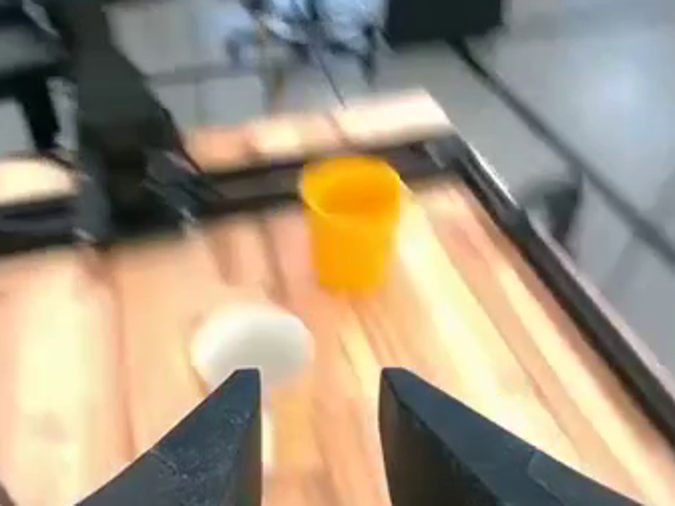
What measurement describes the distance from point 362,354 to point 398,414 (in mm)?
476

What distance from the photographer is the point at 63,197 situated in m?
0.70

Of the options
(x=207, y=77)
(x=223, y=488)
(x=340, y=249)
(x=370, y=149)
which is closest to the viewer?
(x=223, y=488)

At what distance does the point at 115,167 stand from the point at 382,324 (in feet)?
0.99

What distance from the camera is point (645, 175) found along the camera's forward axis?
7.628 feet

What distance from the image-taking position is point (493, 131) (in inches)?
99.11

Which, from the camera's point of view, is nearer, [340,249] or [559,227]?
[340,249]

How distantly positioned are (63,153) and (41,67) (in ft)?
0.56

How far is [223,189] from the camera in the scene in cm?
72.3

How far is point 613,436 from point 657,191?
6.411ft

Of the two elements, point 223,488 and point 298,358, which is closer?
point 223,488

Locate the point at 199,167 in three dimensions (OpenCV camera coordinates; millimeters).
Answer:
(-154, -94, 717)

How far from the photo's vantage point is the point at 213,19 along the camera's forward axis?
312.5 cm

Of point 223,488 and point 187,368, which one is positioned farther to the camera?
point 187,368

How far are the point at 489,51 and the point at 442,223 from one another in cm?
252.9

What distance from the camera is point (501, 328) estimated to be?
596mm

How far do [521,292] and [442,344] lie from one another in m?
0.10

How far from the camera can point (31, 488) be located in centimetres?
45.3

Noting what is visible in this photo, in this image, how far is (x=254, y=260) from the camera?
65.2 centimetres

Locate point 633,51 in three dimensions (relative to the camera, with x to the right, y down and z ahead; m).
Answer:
(1.279, -0.878, 3.033)

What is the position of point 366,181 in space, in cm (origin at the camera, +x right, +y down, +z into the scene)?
(2.5, -6.7, 62.9)

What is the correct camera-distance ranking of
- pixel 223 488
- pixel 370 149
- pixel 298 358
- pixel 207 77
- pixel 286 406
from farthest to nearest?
pixel 207 77, pixel 370 149, pixel 286 406, pixel 298 358, pixel 223 488

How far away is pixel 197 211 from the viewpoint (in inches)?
27.18
